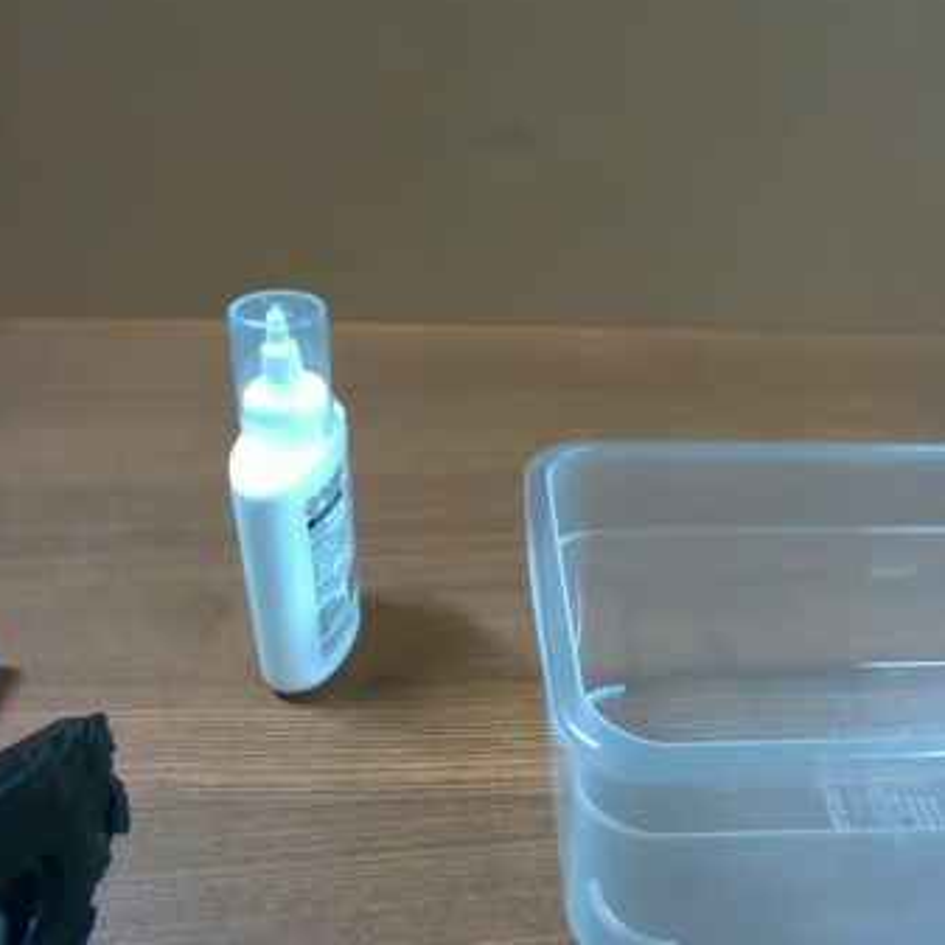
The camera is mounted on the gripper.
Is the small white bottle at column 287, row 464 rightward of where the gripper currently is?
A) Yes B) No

B)

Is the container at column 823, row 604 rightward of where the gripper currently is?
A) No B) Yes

B)

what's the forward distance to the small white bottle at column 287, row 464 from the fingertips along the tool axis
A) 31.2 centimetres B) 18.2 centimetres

B)

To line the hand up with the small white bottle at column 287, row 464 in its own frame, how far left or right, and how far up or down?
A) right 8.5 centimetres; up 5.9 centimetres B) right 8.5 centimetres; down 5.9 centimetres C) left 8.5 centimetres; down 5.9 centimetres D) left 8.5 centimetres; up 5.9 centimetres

C)

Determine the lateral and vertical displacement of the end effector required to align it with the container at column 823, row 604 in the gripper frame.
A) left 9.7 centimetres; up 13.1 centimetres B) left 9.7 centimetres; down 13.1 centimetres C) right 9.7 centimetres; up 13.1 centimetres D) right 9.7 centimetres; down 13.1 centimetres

D)

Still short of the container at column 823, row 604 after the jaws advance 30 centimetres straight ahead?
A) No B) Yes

A)

